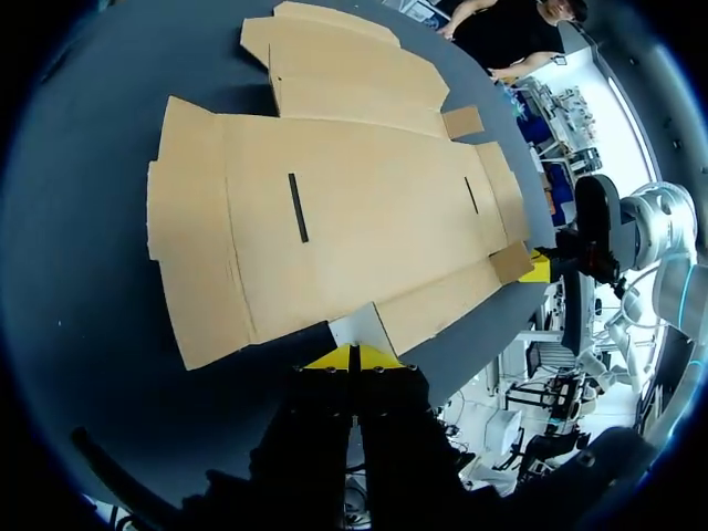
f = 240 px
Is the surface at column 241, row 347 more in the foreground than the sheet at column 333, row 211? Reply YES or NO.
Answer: YES
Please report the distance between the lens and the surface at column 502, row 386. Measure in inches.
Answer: about 56.8 in
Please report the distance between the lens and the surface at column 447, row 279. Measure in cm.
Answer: about 18.4 cm
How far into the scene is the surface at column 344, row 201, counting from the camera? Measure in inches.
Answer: about 5.8 in
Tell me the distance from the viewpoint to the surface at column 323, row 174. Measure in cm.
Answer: about 14.2 cm
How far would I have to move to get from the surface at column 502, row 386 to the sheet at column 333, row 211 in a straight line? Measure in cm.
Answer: about 208.9 cm
